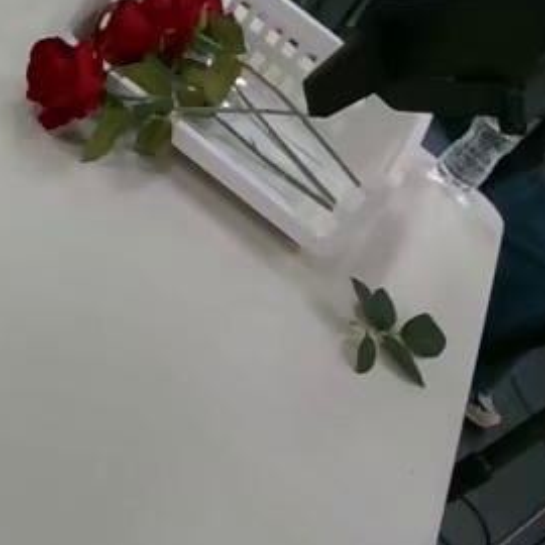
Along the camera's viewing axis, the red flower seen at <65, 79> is 0.681 m out.
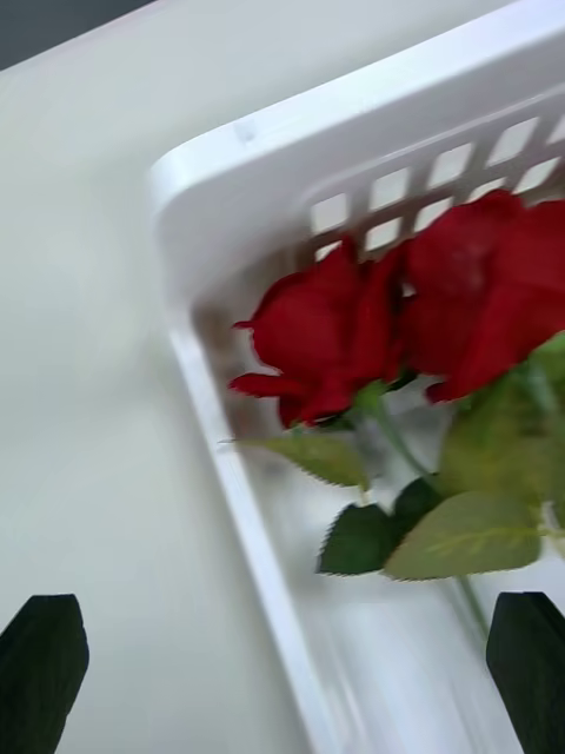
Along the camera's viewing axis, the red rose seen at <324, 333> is 0.168 m out.
